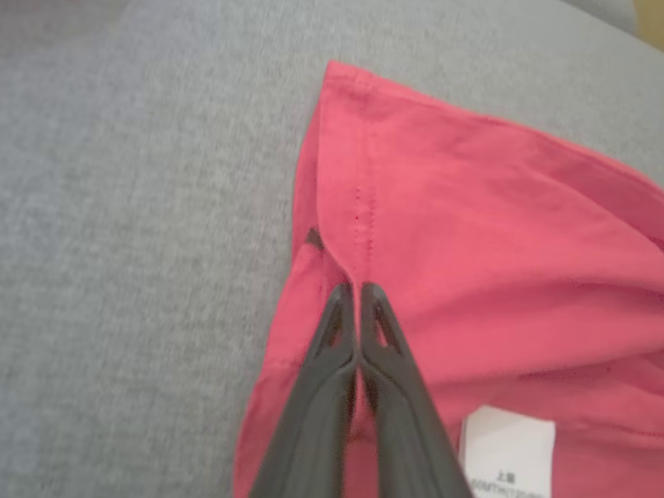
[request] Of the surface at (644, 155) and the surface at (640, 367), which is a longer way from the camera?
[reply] the surface at (644, 155)
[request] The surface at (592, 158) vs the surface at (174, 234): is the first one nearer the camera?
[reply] no
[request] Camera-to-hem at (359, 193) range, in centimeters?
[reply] 13.4 cm
